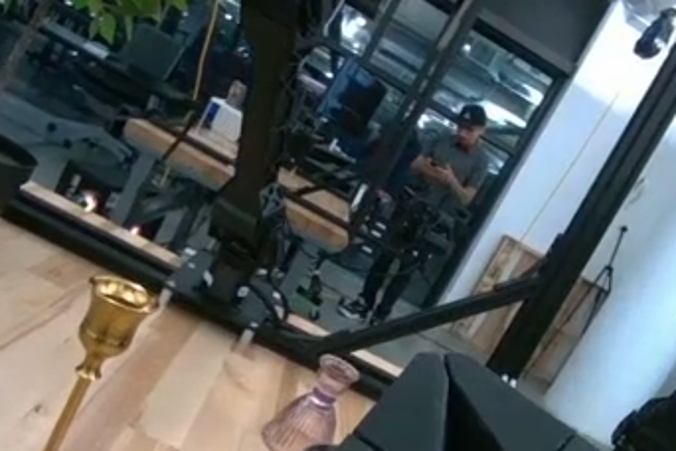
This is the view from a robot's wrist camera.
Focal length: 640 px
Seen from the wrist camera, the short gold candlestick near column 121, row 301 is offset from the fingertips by 13.5 centimeters to the left.
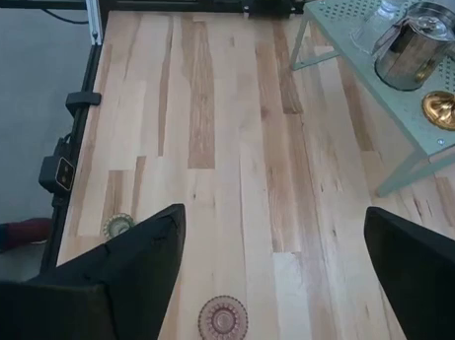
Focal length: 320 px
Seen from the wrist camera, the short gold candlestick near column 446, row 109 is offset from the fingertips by 26.2 centimeters to the right.
